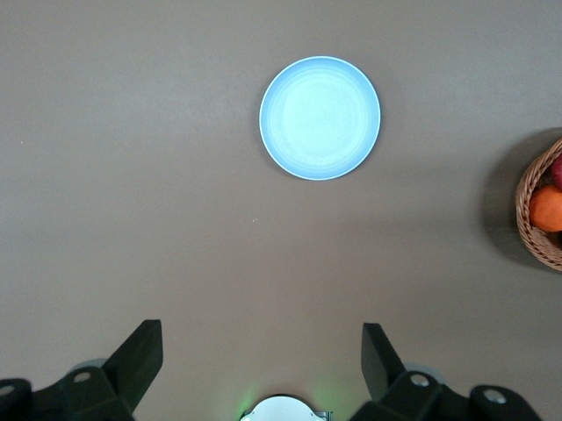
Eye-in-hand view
How far would I have to move to get from the spot at pixel (91, 147) to the spot at pixel (388, 361) in a straight line? Report lengths in mm. Leave out the unit.
659

Find the distance between the spot at pixel (128, 123) and the camera. Report lengths in mm. Leave out the unit.
606

The spot at pixel (527, 277) — depth? Report lengths in mm. Leave out the unit.
629

what depth is the spot at pixel (133, 21) at
Report lengths in mm. Leave out the unit.
564

Guess how far the spot at pixel (91, 147) is from the lens. Report lengths in mm. Leave out the unit.
620

Estimate how far the spot at pixel (128, 123) lies from the spot at pixel (527, 277) in the physical scene. Report lengths in mm. Leave out the unit.
784

What's the spatial distance between the spot at pixel (133, 21) and the spot at pixel (417, 76)? Report lengths in mm. Leave out the unit.
481

